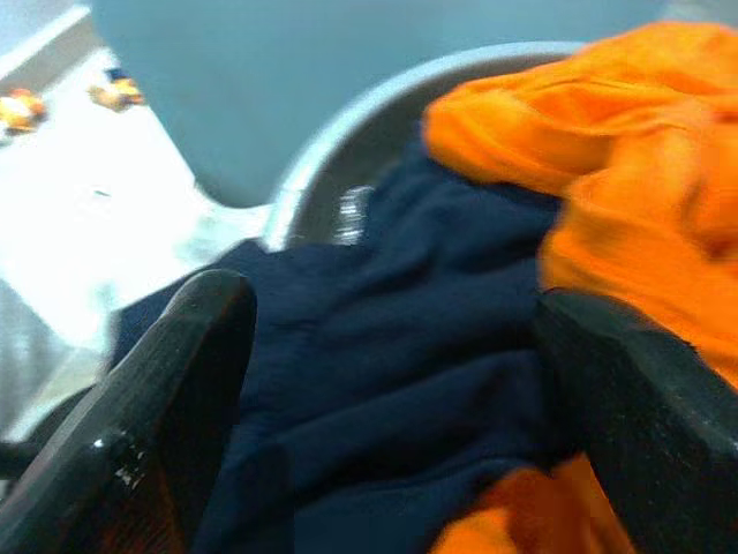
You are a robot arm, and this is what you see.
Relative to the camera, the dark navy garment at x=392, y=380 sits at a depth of 12.4 centimetres.
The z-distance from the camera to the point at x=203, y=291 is 8.6 centimetres.
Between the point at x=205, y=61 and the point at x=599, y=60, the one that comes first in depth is the point at x=599, y=60.
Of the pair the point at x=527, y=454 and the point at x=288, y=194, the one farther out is the point at x=288, y=194.
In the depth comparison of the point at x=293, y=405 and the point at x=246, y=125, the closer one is the point at x=293, y=405.
